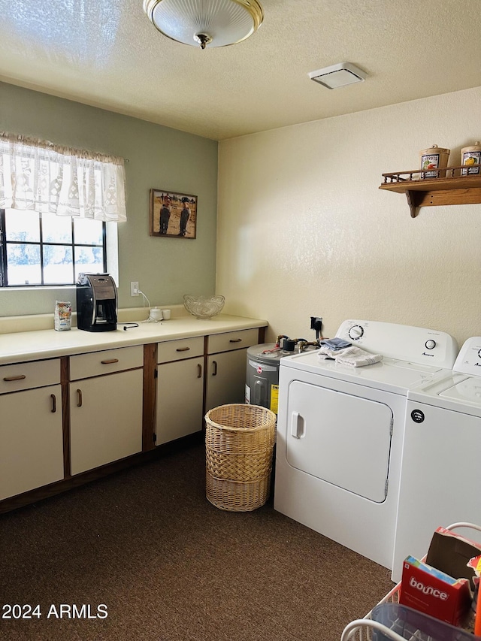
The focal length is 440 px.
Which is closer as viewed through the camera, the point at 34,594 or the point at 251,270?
the point at 34,594

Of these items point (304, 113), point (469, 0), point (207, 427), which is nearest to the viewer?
point (469, 0)

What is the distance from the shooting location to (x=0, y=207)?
2.60 metres

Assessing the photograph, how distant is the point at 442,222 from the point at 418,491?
1546mm

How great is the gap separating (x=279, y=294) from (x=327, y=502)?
1.70 m

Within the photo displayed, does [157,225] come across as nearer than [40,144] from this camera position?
No

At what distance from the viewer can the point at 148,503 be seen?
8.18ft

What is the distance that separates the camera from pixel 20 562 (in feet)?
6.51

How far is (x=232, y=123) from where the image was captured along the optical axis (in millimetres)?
3291

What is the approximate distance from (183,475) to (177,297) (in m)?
1.48

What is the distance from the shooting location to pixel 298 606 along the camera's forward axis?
1785 mm

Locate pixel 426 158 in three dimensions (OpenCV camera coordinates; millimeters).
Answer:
(1011, -878, 2412)

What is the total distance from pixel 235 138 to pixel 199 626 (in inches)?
132

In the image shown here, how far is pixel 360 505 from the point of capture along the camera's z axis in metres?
2.10

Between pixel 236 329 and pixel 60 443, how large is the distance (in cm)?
145

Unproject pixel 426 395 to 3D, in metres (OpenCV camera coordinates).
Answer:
(0.76, 0.31, 1.81)

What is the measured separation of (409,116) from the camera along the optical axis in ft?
8.80

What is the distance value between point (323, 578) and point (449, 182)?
202 centimetres

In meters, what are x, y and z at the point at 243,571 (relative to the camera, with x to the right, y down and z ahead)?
(0.02, 1.12, 1.98)

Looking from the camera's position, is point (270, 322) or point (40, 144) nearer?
point (40, 144)

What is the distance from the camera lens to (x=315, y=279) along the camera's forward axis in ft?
10.7

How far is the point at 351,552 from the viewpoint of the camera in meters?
2.13

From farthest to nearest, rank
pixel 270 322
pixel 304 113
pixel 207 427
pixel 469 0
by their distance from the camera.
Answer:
pixel 270 322
pixel 304 113
pixel 207 427
pixel 469 0
